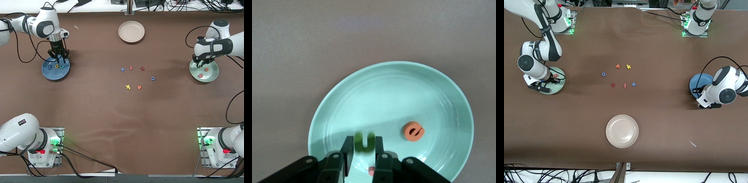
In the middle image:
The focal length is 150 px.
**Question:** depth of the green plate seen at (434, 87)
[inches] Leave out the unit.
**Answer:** 6.9

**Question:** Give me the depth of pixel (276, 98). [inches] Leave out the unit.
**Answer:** 6.8

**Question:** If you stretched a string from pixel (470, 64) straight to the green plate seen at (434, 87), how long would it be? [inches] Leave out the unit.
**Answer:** 2.4

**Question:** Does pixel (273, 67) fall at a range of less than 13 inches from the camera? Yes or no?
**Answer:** yes

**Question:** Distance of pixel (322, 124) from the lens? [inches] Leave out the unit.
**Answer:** 6.5

